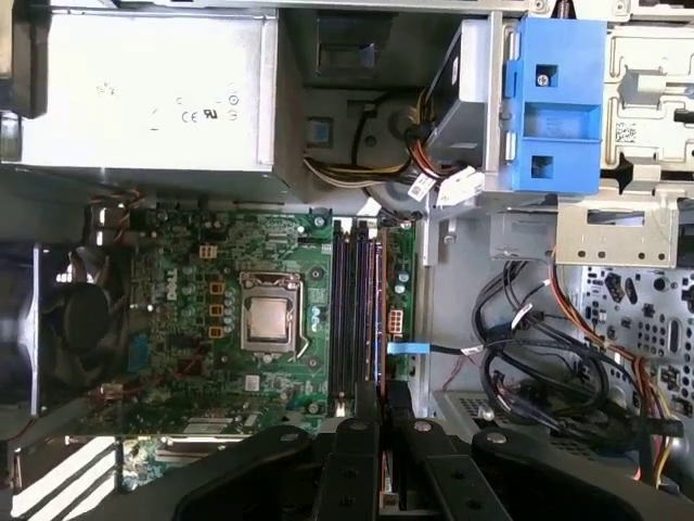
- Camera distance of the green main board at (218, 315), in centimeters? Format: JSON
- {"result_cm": 36.2}
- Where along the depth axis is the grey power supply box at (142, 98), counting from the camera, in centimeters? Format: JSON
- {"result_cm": 21.5}
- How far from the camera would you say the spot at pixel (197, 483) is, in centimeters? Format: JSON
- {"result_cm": 8.6}
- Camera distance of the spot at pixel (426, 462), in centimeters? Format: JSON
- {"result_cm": 9.5}
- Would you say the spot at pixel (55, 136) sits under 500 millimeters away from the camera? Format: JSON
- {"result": true}
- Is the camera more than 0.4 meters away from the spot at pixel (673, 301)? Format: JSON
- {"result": false}
